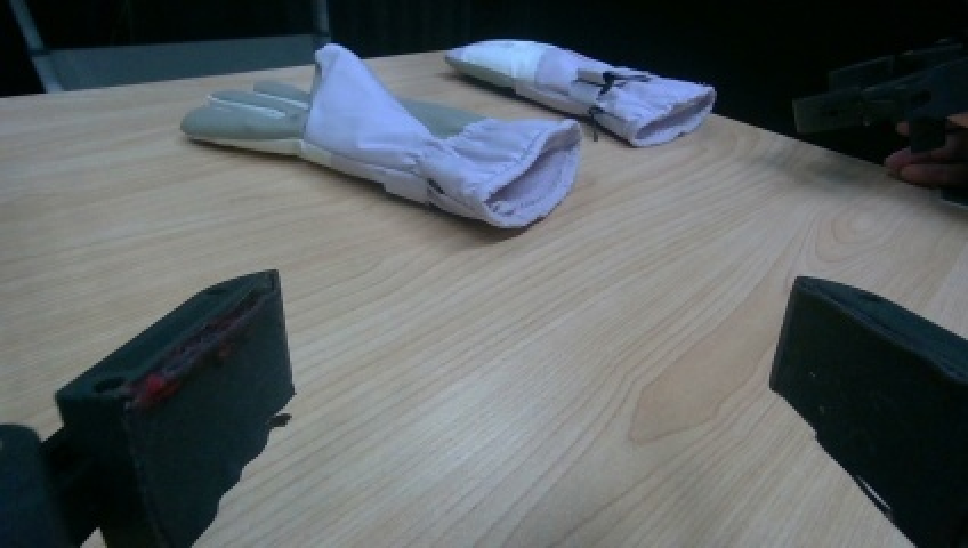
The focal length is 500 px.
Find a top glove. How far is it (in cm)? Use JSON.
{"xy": [649, 108], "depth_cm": 36.2}
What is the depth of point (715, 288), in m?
0.227
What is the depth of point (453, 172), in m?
0.238
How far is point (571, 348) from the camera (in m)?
0.188
